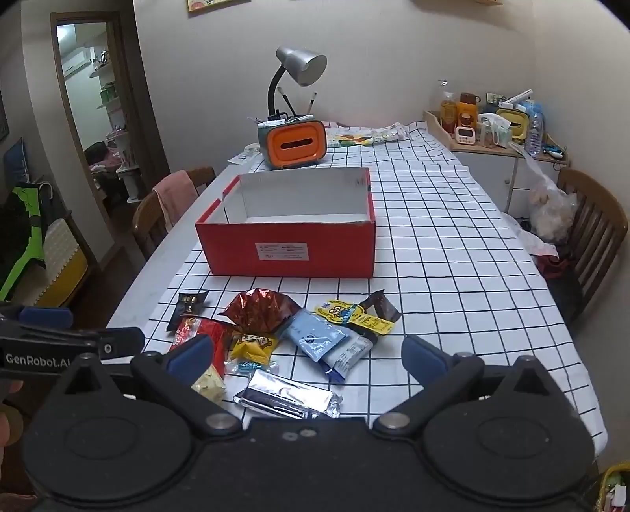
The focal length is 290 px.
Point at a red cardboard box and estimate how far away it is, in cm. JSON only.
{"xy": [325, 225], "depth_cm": 40.4}
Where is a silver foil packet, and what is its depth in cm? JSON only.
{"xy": [272, 395], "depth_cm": 30.4}
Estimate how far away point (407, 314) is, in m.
0.399
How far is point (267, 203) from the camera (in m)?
0.635
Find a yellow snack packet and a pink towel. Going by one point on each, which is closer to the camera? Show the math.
Yellow snack packet: pixel (252, 347), depth ≈ 35.2 cm
Pink towel: pixel (176, 191), depth ≈ 90.1 cm
Comparison: 35.2 < 90.1
Answer: yellow snack packet
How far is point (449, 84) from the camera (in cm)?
93.0
